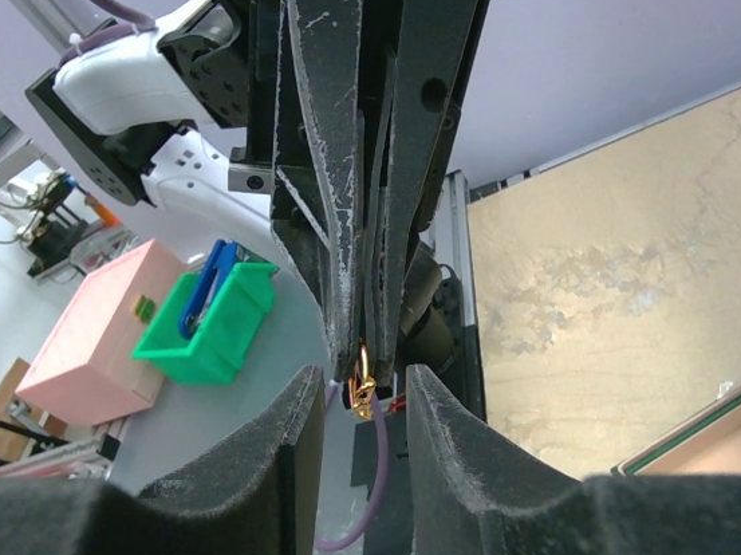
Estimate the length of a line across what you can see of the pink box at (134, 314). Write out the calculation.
Actual size ≈ 27.6 cm
Edges: (68, 421), (172, 254)
Size in pixels = sqrt((172 - 68)^2 + (421 - 254)^2) = 197 px
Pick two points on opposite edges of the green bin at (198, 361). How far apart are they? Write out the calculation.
Actual size ≈ 16.7 cm
Edges: (176, 379), (238, 263)
Size in pixels = sqrt((238 - 176)^2 + (379 - 263)^2) = 132 px
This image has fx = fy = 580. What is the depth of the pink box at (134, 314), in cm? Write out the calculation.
Depth = focal length * actual size / size in pixels = 580 * 27.6 / 197 = 81.3 cm
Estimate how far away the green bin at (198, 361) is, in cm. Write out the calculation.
Depth = focal length * actual size / size in pixels = 580 * 16.7 / 132 = 73.4 cm
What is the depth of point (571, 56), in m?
0.63
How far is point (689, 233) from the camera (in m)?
0.51
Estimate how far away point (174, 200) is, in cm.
48.7
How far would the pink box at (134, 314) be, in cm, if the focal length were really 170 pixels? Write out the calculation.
Depth = focal length * actual size / size in pixels = 170 * 27.6 / 197 = 23.8 cm
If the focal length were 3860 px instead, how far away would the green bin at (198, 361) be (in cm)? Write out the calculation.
Depth = focal length * actual size / size in pixels = 3860 * 16.7 / 132 = 488.3 cm
